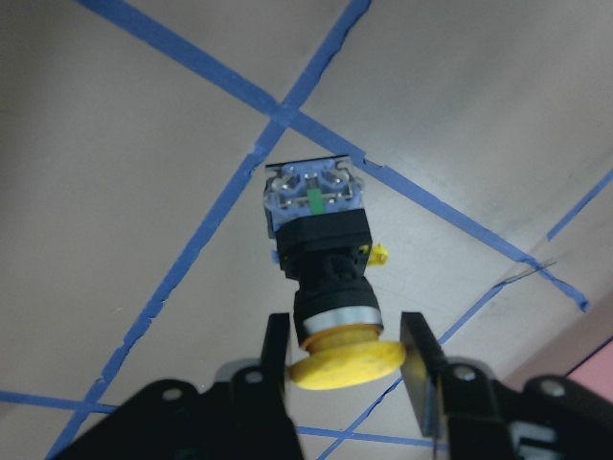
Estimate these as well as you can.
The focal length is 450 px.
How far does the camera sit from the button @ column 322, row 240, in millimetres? Approximately 162 mm.
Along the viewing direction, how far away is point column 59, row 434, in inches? It's about 12.5 in away.
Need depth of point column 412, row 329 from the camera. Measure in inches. Close to 5.5 in.
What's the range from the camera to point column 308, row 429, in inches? 16.4 in.
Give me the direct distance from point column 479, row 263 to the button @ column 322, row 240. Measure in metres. About 0.222 m.
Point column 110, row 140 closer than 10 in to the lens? Yes
